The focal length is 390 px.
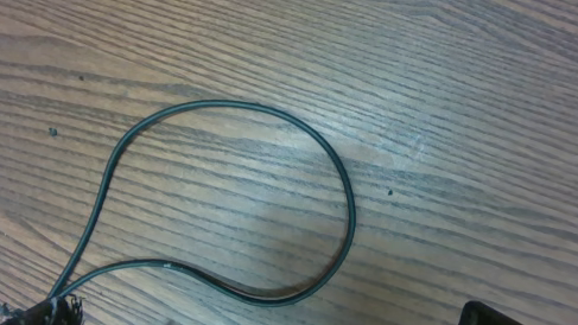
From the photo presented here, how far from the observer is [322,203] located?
0.223 metres

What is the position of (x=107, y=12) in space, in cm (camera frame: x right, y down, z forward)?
(-11.7, -9.6, 24.5)

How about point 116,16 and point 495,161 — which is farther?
point 116,16

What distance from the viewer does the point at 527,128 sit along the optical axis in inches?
8.38

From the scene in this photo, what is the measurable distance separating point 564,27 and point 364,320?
0.631 feet

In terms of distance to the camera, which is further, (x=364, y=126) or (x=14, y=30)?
(x=14, y=30)

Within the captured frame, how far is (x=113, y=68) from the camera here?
0.795ft

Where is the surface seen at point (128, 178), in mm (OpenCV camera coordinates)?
(-101, 10, 237)

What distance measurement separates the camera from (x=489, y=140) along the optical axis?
21.5 centimetres

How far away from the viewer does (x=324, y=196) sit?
0.223 metres

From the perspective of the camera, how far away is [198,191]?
0.759ft

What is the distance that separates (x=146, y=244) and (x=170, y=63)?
0.114 meters

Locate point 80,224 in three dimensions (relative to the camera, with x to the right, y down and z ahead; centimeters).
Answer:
(-13.4, 4.0, 23.9)

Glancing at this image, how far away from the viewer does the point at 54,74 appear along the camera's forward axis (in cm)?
24.7

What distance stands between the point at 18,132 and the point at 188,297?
158 millimetres

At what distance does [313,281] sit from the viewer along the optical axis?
0.220 meters

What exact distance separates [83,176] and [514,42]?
0.266 m

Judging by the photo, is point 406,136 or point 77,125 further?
point 77,125

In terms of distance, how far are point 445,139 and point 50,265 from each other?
256 mm

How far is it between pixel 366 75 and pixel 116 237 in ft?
0.594

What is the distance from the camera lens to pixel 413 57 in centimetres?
22.2
